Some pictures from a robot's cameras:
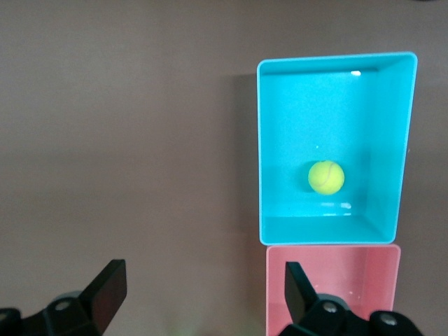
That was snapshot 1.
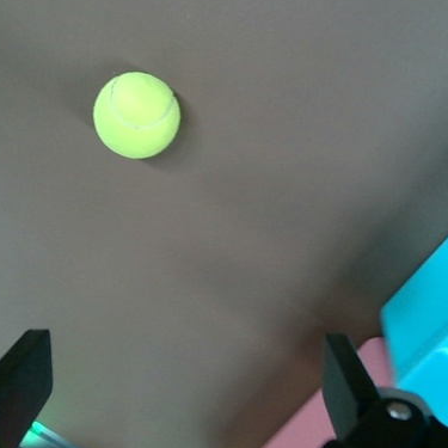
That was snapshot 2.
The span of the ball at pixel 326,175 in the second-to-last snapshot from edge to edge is 67 millimetres.
